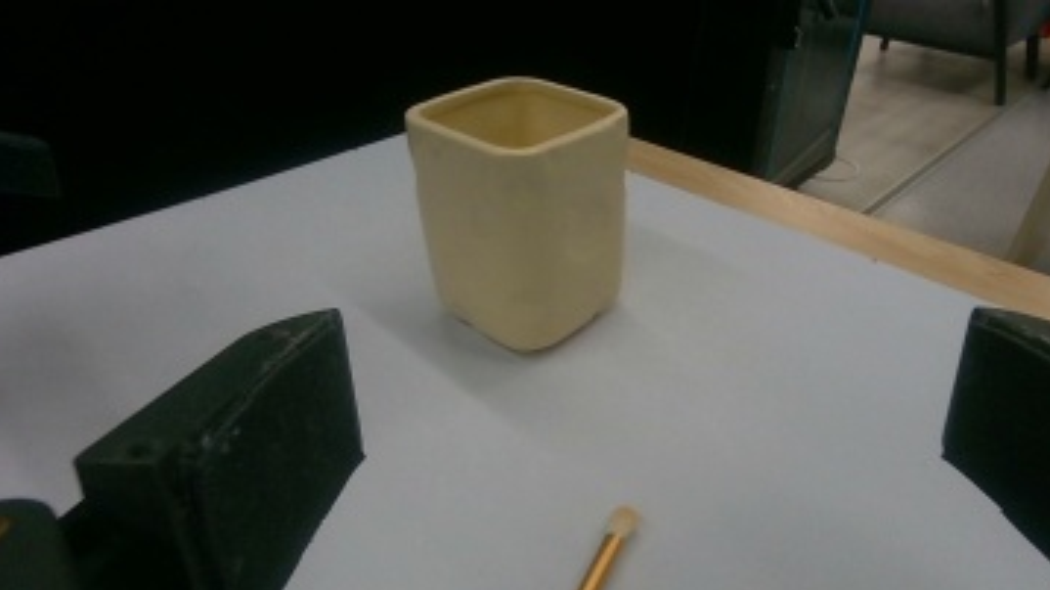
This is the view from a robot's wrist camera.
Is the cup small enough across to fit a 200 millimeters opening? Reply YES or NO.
YES
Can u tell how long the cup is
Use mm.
139
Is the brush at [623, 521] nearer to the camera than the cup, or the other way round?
brush
